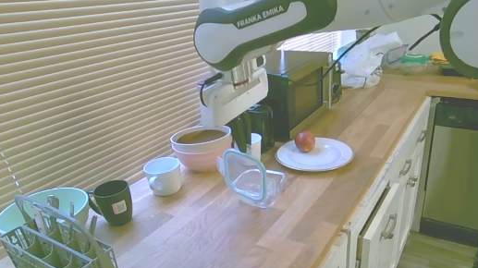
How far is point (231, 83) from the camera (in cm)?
73.6
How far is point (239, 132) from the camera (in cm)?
80.8
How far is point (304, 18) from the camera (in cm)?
48.0
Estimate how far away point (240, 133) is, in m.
0.809
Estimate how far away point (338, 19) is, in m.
0.480
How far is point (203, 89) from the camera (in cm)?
69.3
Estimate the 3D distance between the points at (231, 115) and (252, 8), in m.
0.271
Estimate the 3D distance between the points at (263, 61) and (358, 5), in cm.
34.6
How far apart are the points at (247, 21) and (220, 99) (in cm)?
21.8
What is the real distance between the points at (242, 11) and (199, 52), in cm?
11.0
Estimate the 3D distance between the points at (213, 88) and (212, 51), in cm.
13.6
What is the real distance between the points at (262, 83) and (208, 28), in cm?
27.4
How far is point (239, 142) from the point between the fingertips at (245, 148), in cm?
2.3
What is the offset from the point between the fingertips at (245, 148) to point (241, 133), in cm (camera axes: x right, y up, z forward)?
-0.6, 3.1, -4.1
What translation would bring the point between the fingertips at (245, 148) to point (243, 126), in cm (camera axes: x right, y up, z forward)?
-0.2, 4.7, -4.0
